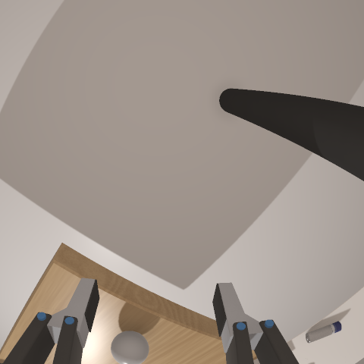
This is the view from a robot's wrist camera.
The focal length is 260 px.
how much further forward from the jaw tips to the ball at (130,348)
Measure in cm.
2.4 centimeters ahead.
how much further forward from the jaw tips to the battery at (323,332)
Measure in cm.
4.7 centimeters ahead.
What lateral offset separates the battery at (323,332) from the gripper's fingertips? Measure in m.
0.208 meters right, roughly.
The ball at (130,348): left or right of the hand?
For the ball at (130,348), it's left.
